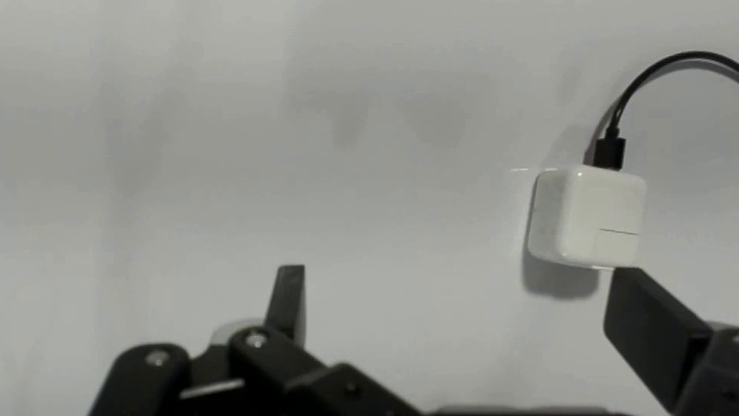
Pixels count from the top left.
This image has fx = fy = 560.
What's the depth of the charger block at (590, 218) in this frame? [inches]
10.1 in.
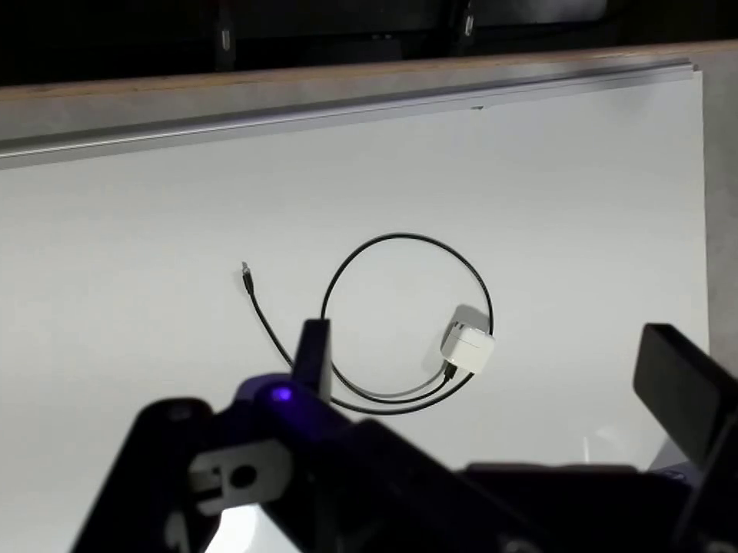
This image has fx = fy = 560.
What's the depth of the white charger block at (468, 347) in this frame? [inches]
23.7 in.
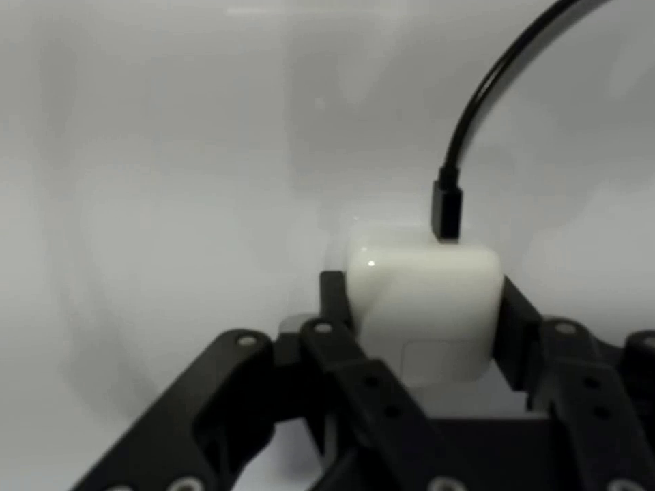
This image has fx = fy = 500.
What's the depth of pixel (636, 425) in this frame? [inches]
3.4 in.
